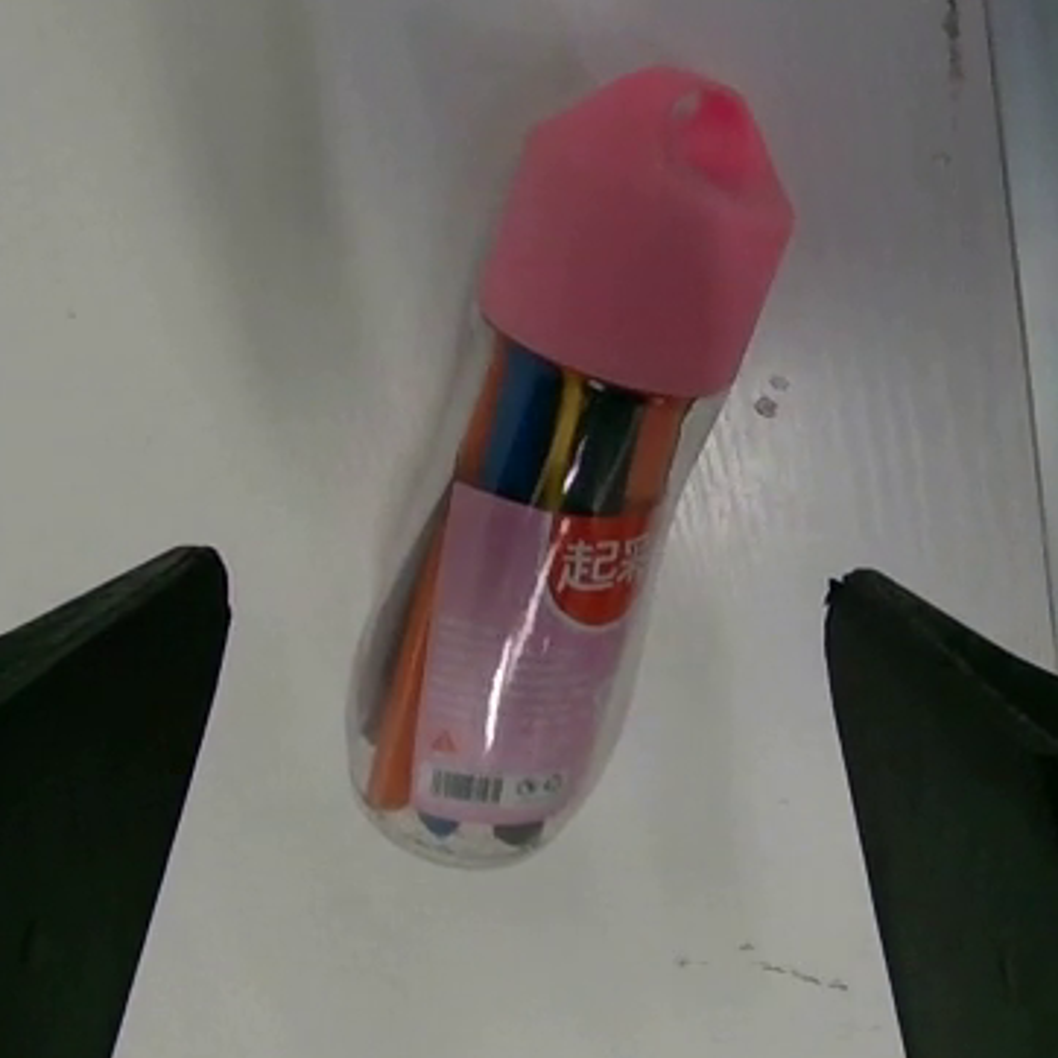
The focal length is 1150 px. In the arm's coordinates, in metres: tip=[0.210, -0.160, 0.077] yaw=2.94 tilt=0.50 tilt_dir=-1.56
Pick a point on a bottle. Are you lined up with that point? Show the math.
Bottle: at (647, 220)
Spot straight below the gripper: (548, 503)
Error right in the image ≈ 0.013 m
Error up in the image ≈ 0.041 m
Image right, in the arm's axes = (cos(yaw), sin(yaw)) = (cos(2.94), sin(2.94)) = (-0.980, 0.200)
Image up, in the arm's axes = (-sin(yaw), cos(yaw)) = (-0.200, -0.980)
Move = error right * image right + error up * image up = 0.013 * (-0.980, 0.200) + 0.041 * (-0.200, -0.980) = (-0.021, -0.038) m
Target = tip + move = (0.210, -0.160) + (-0.021, -0.038) = (0.189, -0.198) m
Length of the move = sqrt((-0.021)^2 + (-0.038)^2) = 0.043 m
Lined up (within 0.02 m)? 0.043 >= 0.02, so no
